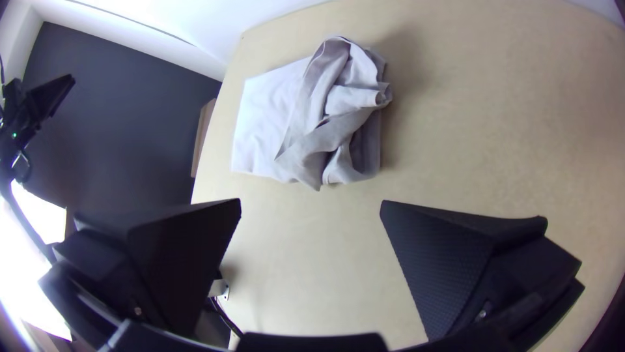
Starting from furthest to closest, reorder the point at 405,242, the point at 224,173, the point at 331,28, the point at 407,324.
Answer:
the point at 224,173 → the point at 331,28 → the point at 407,324 → the point at 405,242

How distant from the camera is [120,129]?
112.5 centimetres

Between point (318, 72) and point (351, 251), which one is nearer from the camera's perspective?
point (351, 251)

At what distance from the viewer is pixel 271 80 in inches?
17.18

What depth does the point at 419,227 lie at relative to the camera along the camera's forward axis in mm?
71

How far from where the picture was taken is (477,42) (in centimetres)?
19.3

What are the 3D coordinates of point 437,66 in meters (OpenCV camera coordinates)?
(0.153, -0.100, 0.228)

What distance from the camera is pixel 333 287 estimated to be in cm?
26.1

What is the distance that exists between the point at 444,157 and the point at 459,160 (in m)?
0.018

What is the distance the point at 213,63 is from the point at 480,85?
44.72 inches

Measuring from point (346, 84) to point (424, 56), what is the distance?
0.110m

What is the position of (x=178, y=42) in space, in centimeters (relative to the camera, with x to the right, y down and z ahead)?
(-58.1, -46.3, 76.9)

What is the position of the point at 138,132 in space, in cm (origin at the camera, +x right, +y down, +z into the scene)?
(-121.9, -11.9, 122.8)

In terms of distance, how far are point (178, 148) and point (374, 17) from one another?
1.596 m

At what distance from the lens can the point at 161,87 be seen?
1.276 m

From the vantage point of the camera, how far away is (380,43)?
11.33 inches

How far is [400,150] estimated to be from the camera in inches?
9.63

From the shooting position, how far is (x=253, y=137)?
43.7 centimetres

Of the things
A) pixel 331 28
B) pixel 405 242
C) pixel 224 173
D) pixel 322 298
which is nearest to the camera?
pixel 405 242

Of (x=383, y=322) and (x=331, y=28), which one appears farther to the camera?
(x=331, y=28)

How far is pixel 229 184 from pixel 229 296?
0.892 ft

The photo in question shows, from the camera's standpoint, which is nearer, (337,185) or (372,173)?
(372,173)

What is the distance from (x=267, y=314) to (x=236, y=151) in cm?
35.0
